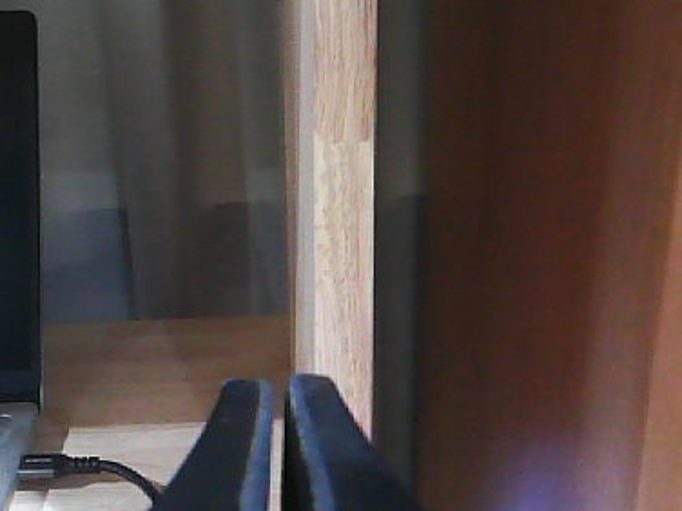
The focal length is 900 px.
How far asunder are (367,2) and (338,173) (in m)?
0.048

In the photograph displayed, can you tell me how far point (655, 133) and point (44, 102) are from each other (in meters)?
0.412

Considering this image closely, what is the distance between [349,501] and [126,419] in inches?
16.42

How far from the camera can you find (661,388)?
0.338 m

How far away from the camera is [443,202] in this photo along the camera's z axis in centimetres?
67.2

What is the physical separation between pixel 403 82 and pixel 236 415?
0.593 metres

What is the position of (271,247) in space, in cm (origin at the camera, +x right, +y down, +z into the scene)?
(-4.9, -0.6, 63.6)

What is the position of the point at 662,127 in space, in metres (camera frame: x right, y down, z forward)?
(0.126, -0.051, 0.364)

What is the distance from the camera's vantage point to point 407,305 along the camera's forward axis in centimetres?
72.6

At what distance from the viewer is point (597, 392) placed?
0.390m

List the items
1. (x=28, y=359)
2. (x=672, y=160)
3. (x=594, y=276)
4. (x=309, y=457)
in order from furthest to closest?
(x=28, y=359)
(x=594, y=276)
(x=672, y=160)
(x=309, y=457)

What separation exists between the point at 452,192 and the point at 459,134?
0.045 m

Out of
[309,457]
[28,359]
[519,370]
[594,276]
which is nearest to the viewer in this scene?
[309,457]

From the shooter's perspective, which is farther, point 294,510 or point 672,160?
point 672,160

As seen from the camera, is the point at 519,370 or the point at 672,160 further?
the point at 519,370

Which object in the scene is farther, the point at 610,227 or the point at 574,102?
the point at 574,102

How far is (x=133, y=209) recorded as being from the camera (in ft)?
2.088

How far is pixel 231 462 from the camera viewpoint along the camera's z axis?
0.091m

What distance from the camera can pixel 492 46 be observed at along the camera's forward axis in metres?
0.563

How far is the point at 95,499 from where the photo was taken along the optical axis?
1.358 ft

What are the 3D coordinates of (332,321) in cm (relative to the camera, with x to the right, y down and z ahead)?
(-0.2, 2.0, 27.5)

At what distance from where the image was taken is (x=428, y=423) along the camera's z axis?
750 millimetres

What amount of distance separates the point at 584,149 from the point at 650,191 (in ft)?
0.227
